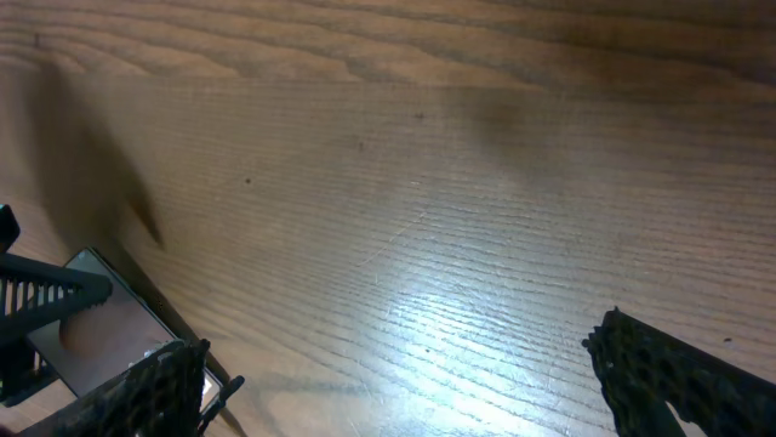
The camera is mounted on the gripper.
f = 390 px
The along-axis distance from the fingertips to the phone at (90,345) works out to 17 cm.
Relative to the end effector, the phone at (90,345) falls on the left.
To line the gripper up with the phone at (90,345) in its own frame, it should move 23 cm left and 15 cm down.
